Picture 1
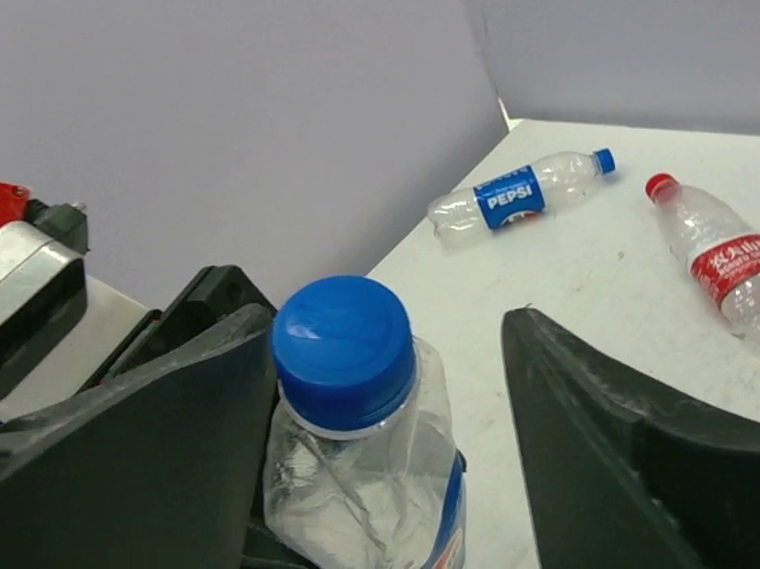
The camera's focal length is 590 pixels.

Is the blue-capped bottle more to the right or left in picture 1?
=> right
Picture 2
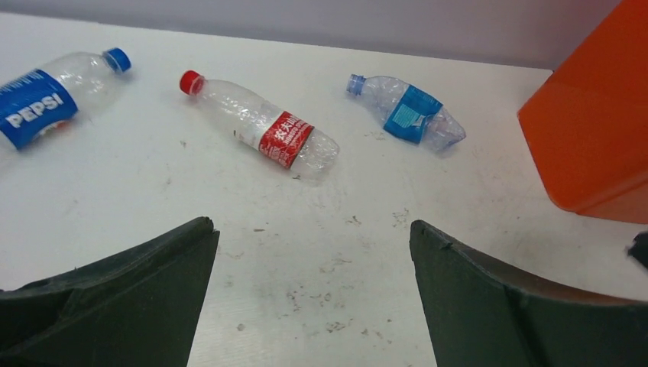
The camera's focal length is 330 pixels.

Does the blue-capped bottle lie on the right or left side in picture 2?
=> left
